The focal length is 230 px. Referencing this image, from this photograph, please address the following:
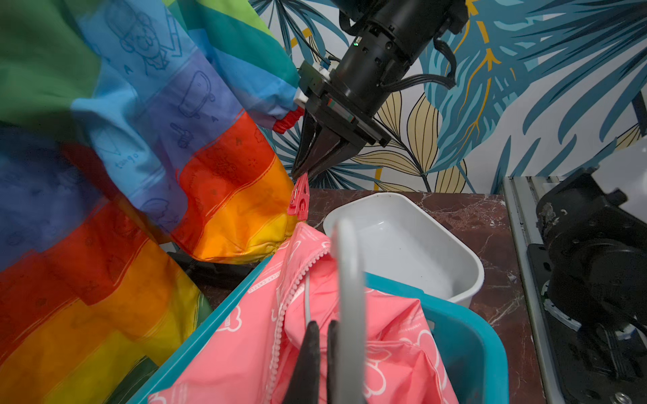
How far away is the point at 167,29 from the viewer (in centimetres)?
16.6

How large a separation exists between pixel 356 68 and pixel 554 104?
455 mm

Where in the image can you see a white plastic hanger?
(348, 279)

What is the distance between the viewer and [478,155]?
51.6cm

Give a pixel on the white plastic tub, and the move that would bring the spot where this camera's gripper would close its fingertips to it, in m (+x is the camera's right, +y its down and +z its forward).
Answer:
(468, 265), offset (0.190, 0.027, 0.199)

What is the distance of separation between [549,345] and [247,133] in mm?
390

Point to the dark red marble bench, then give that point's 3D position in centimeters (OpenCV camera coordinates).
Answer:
[490,224], at (30.6, 3.9, 41.5)

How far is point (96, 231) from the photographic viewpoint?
18.6 centimetres

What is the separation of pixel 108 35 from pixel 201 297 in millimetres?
277

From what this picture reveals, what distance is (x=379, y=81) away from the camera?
0.202 metres

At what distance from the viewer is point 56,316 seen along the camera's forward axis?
0.213 m

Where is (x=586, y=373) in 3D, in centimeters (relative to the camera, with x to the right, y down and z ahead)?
(25.6, 15.6, 21.9)

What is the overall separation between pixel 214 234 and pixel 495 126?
1.838ft

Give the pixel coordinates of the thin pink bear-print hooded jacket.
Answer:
(245, 350)

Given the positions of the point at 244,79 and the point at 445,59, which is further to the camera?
the point at 445,59

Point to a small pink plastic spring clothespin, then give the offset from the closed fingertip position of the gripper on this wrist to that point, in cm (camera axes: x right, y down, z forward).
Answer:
(299,199), offset (-2.7, -5.2, 16.3)

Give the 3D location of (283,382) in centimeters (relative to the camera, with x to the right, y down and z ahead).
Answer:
(-2.2, 9.5, 12.7)

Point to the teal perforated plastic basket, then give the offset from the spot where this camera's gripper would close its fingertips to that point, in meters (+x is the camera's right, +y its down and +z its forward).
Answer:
(465,335), offset (0.116, 0.052, 0.089)

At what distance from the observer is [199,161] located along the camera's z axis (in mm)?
223

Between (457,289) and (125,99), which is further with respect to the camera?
(457,289)

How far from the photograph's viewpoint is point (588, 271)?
7.65 inches

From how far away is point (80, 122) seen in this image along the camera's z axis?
14.4cm

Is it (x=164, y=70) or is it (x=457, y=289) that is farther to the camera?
(x=457, y=289)
